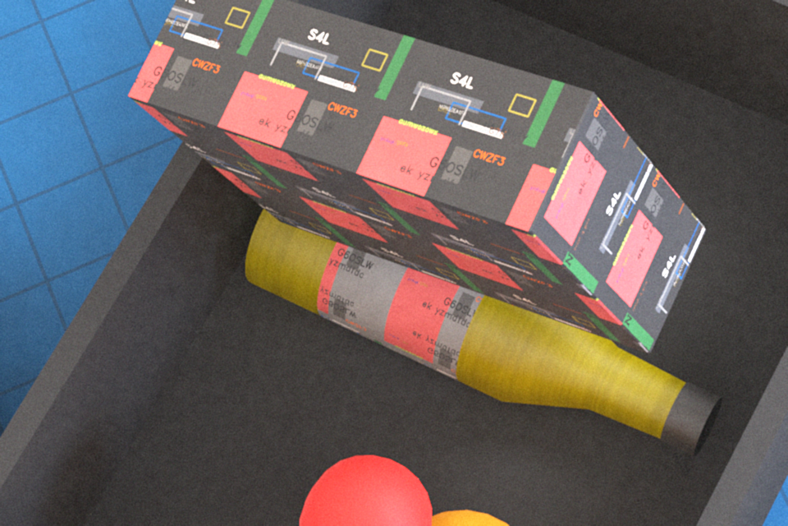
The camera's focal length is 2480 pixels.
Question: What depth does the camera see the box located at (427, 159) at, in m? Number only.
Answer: 0.981

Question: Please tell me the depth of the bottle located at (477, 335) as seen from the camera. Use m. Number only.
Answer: 1.148

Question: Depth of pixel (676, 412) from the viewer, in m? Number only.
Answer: 1.136

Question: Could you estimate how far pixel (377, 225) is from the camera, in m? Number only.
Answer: 1.077

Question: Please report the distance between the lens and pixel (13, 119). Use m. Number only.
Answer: 1.285

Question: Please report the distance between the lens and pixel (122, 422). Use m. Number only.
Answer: 1.180

